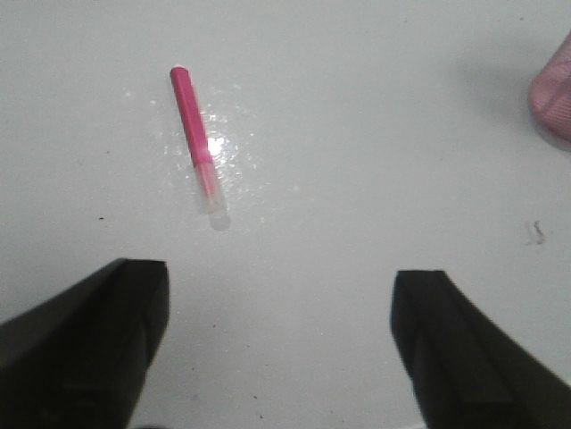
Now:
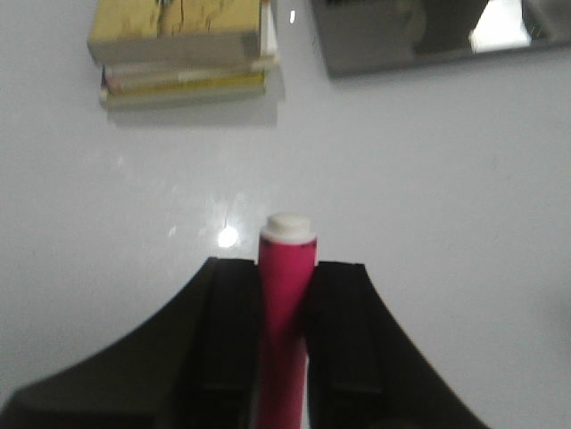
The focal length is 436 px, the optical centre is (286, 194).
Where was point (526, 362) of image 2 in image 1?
[429, 112]
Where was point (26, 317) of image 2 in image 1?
[7, 120]
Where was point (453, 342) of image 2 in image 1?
[370, 104]
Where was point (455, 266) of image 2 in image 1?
[374, 49]
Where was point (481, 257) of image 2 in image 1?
[397, 40]
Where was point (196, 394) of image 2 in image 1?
on the gripper
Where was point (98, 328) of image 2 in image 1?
[71, 122]
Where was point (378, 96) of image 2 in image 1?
out of view
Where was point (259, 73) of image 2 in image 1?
out of view
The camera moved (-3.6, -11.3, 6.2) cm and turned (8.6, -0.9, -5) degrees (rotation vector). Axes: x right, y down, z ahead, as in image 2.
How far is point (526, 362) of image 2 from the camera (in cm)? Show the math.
Same point in image 1: (429, 112)
Lens distortion: small
With the camera's turn undone = (429, 112) rotated by (-8.6, 0.9, 5) degrees = (438, 191)
Parallax in y = 191 - 362 = -171 px
Pixels from centre = 191 - 194 = -3 px
Depth = (focal length * move down - pixels from centre * move ahead) / parallax = (436 * (-11.3) - (-3) * 6.2) / (-171) = (-4926.8 - (-18.6)) / (-171) = -4908.2 / (-171) = 28.7 cm
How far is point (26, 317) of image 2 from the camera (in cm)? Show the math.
Same point in image 1: (7, 120)
Lens distortion: small
With the camera's turn undone = (7, 120) rotated by (-8.6, 0.9, 5) degrees = (26, 163)
Parallax in y = 163 - 317 = -154 px
Pixels from centre = 163 - 194 = -31 px
Depth = (focal length * move down - pixels from centre * move ahead) / parallax = (436 * (-11.3) - (-31) * 6.2) / (-154) = (-4926.8 - (-192.2)) / (-154) = -4734.6 / (-154) = 30.7 cm
